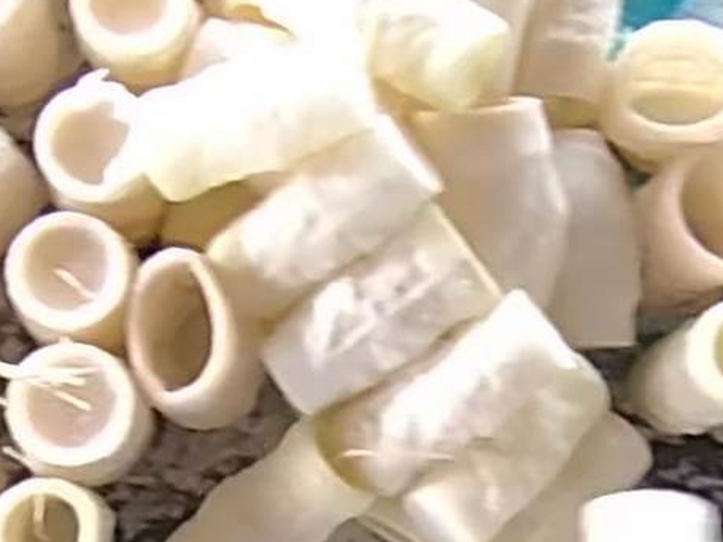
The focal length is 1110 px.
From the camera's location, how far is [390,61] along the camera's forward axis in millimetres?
541

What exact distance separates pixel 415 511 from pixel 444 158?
17.6 centimetres

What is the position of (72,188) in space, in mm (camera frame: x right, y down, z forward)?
(-144, -41, 546)

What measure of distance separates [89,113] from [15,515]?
0.650ft

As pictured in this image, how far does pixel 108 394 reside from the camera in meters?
0.51

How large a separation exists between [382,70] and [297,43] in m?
0.04

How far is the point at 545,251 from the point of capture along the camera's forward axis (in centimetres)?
56.6

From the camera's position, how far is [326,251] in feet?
1.75

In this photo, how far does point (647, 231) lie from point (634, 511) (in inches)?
6.63

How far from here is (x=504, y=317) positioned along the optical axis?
53.7 cm

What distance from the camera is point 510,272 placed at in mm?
555

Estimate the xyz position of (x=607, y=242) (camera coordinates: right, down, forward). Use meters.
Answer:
(0.126, -0.014, 0.589)

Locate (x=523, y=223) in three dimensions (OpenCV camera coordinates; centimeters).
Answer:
(7.9, -2.3, 55.7)

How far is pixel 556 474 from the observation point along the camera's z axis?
0.56 meters

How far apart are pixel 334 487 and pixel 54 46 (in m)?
0.30

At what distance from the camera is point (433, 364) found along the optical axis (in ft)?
1.79

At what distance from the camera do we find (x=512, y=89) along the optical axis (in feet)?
2.00

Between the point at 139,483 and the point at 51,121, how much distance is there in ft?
0.67
